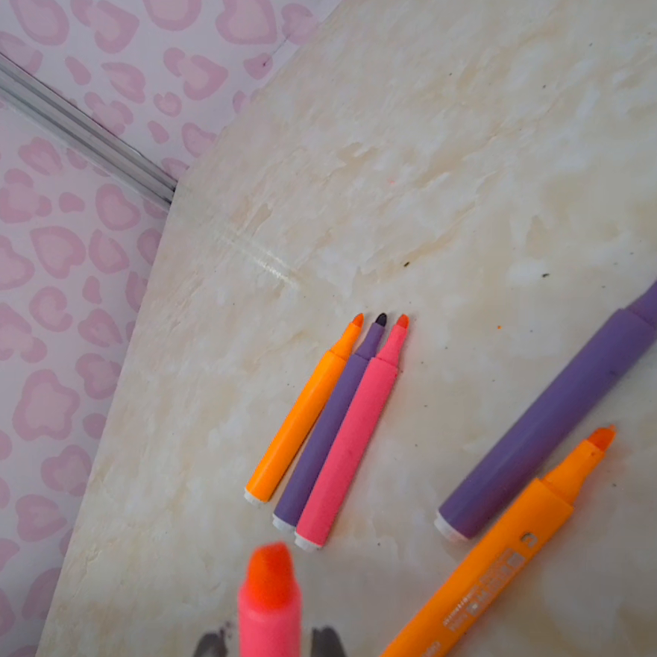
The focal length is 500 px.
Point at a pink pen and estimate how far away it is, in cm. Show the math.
Location: (344, 460)
Edges: (305, 548), (407, 316)
Apparent span = √((407 - 305)² + (548 - 316)²) = 253 px
Actual span ≈ 12.2 cm
Distance = focal length · actual span / apparent span = 500 · 12.2 / 253 = 24.1 cm
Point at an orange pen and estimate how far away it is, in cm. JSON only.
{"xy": [543, 507], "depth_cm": 16.8}
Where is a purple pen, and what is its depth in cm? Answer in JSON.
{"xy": [503, 473], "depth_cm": 18.5}
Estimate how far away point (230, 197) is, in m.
0.55
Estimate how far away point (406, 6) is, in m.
0.39
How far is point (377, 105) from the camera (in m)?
0.37
